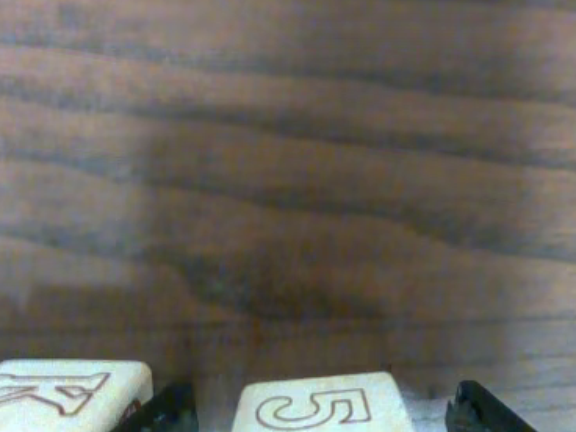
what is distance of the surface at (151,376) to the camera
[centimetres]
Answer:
9.9
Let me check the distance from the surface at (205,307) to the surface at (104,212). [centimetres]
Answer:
2.6
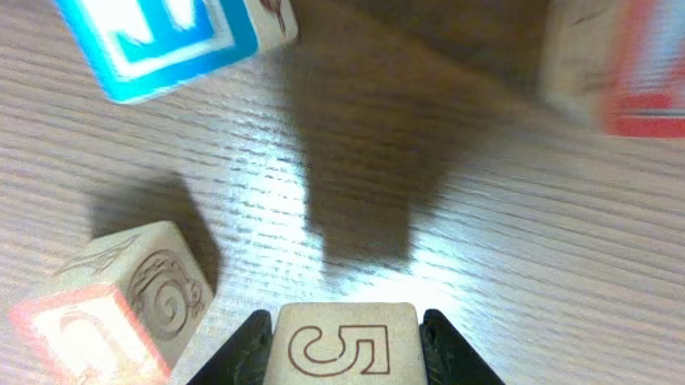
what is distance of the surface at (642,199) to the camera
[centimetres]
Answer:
10.4
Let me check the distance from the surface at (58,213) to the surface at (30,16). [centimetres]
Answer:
5.5
